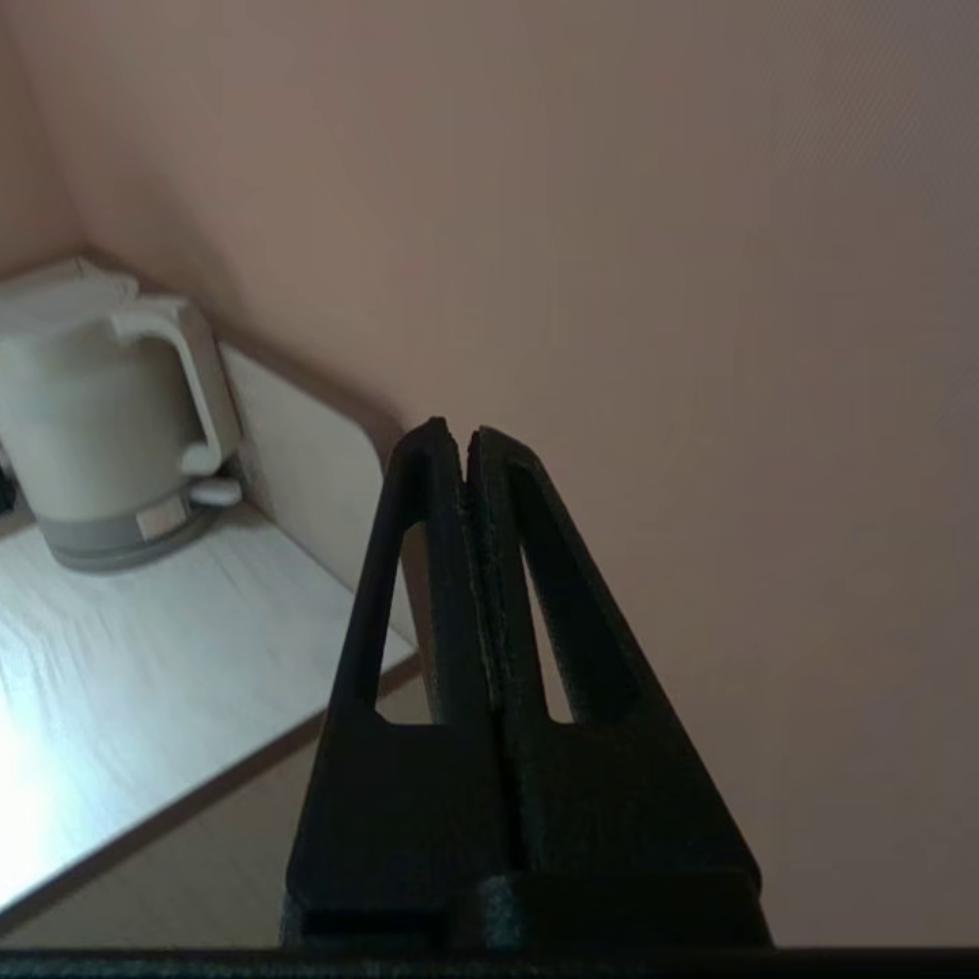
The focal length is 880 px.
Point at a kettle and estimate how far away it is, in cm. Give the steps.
Position in the image: (116, 423)
Edges: (72, 280), (155, 556)
Span in the image = sqrt((155 - 72)**2 + (556 - 280)**2) = 288 px
Physical span ~ 20.6 cm
Distance from the camera = focal length * physical span / span in the image = 880 * 20.6 / 288 = 62.9 cm
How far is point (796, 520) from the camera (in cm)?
28.7
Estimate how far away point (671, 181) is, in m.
0.267
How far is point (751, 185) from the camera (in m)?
0.246
